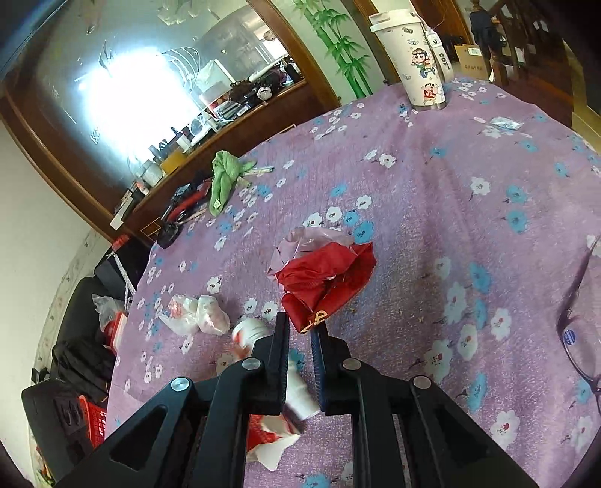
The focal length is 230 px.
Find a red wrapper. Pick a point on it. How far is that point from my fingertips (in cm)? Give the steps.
Where the fingertips would meet: at (298, 322), depth ≈ 12.9 cm
Red wrapper: at (318, 282), depth ≈ 10.6 cm
Ahead = object depth − fingertip depth = 10.6 − 12.9 = -2.3 cm
Right of the fingertips ≈ 0.9 cm
Down from the fingertips ≈ -2.6 cm
Straight-line distance = √(ahead² + right² + down²) = √((-2.3)² + 0.9² + (-2.6)²) = 3.6 cm
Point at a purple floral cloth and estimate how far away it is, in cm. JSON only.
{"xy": [480, 219], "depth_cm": 14.5}
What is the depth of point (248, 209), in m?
0.37
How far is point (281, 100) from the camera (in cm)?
56.0
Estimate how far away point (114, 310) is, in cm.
90.9
